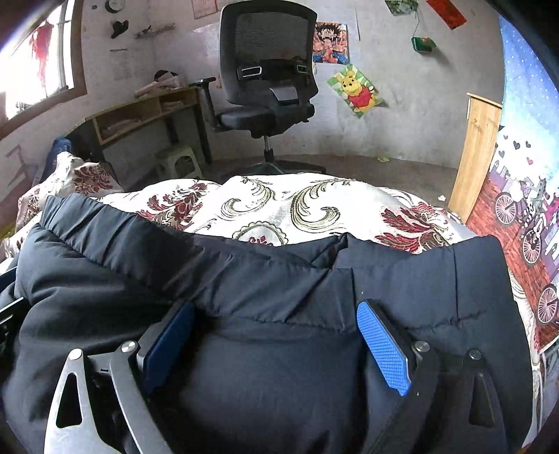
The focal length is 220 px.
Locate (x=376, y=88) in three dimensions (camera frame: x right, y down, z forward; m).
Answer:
(0.740, -1.155, 1.169)

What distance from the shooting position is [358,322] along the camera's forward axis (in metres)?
0.11

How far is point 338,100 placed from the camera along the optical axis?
1305 millimetres

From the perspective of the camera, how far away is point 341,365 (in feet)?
0.29

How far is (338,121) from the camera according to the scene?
1.41 meters

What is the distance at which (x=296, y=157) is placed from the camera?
1.59m

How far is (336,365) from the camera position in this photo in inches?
3.51

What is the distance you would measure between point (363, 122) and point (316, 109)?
38.2cm

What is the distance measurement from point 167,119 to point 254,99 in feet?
4.13

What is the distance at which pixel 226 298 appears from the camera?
0.12 m

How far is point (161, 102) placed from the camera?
973 millimetres

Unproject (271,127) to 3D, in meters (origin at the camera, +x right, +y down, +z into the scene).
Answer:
(-0.022, -0.486, 0.816)

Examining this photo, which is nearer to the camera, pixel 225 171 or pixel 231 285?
pixel 231 285

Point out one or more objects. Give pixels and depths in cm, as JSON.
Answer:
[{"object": "wooden desk", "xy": [139, 115], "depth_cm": 83.0}, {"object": "floral bedspread", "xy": [314, 206], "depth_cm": 25.0}]

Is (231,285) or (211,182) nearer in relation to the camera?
(231,285)

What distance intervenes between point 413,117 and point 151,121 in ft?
6.09

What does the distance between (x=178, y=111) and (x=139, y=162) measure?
476 millimetres

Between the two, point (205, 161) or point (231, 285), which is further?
point (205, 161)
